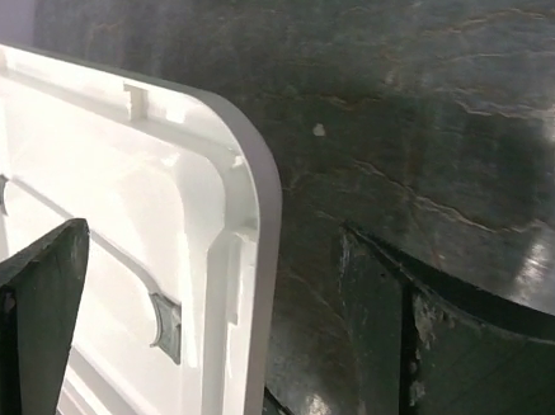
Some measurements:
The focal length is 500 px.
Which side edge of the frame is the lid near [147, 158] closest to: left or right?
left
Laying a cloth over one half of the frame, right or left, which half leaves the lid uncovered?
right
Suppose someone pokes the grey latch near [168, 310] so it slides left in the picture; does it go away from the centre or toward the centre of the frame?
away from the centre
